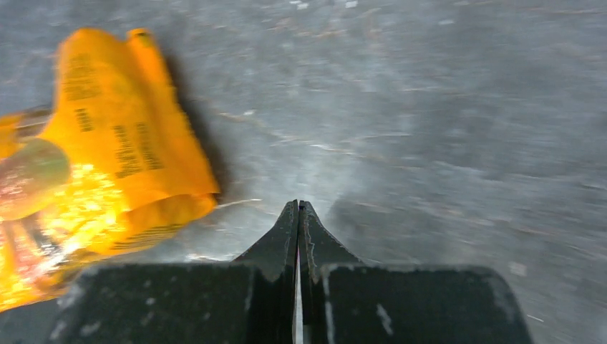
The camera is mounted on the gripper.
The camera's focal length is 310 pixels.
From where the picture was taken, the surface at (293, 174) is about 18.8 centimeters away.
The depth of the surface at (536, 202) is 14.2 centimeters.
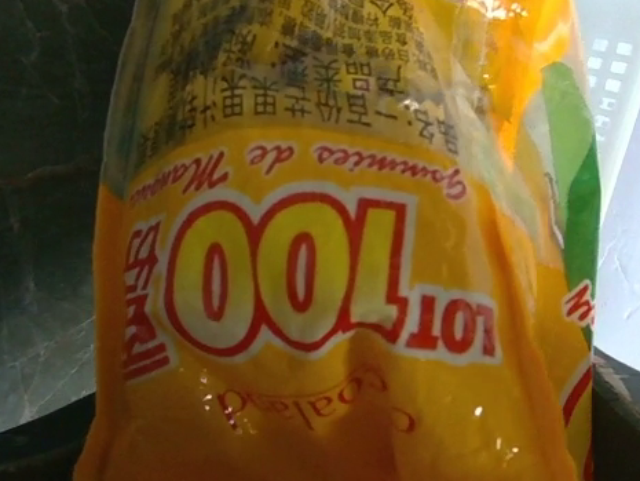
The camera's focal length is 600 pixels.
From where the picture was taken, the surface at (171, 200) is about 8.0 centimeters away.
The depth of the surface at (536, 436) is 7.3 centimeters.
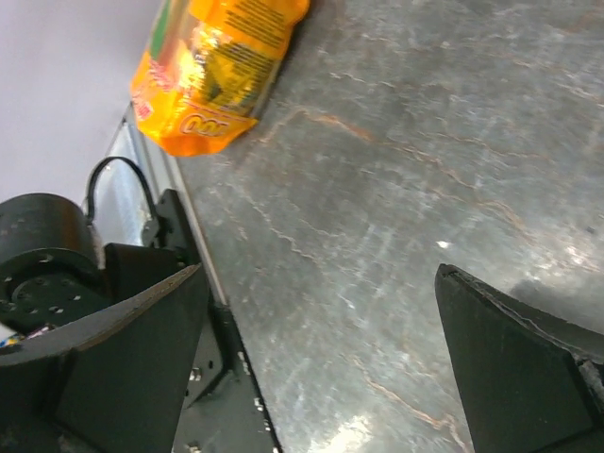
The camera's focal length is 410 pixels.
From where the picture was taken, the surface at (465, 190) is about 19.0 centimeters away.
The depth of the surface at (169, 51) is 31.6 centimeters.
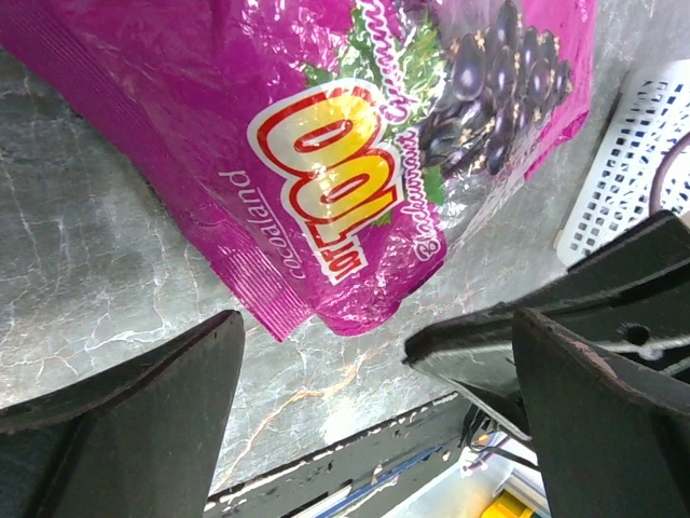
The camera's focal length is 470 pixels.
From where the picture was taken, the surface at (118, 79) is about 9.8 centimeters away.
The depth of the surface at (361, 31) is 9.1 centimeters.
